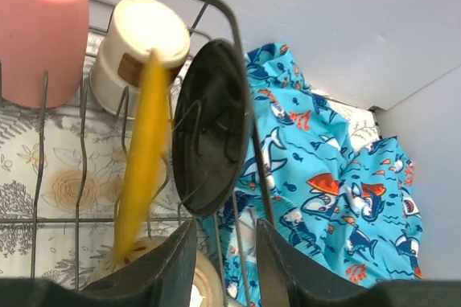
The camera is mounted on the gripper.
Would swinging the camera right bring the pink cup closer to the middle of the image?
No
Poking the pink cup so it moves away from the image's vertical centre line: left or right side?
Right
